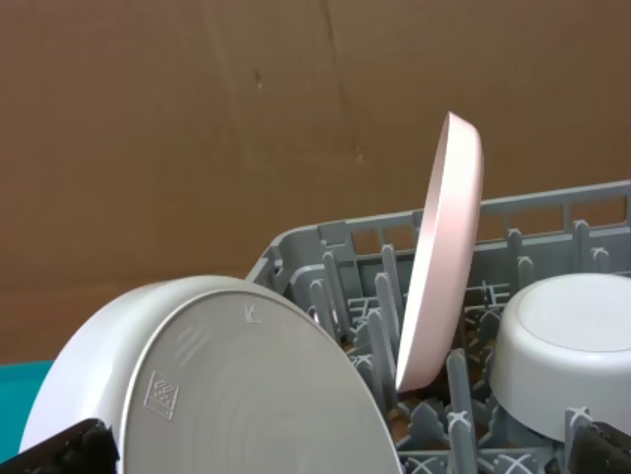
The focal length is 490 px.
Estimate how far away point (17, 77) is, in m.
0.66
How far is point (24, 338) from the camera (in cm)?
65.5
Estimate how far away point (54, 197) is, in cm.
73.8
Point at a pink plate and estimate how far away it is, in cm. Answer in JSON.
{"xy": [451, 212], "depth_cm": 24.1}
